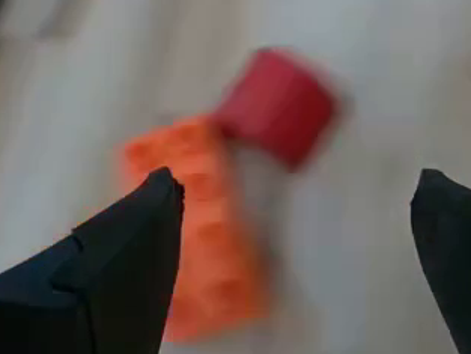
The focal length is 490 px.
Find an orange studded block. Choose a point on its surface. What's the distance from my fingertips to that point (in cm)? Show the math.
Where the fingertips would meet: pixel (294, 197), depth ≈ 11.0 cm
Orange studded block: pixel (220, 300), depth ≈ 13.3 cm
Forward = object depth − fingertip depth = 13.3 − 11.0 = 2.3 cm
Right of the fingertips ≈ -1.8 cm
Down from the fingertips ≈ 3.2 cm
Straight-line distance = √(forward² + right² + down²) = √(2.3² + (-1.8)² + 3.2²) = 4.3 cm
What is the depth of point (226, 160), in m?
0.164
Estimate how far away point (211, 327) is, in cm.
13.4
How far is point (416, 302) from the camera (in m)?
0.139
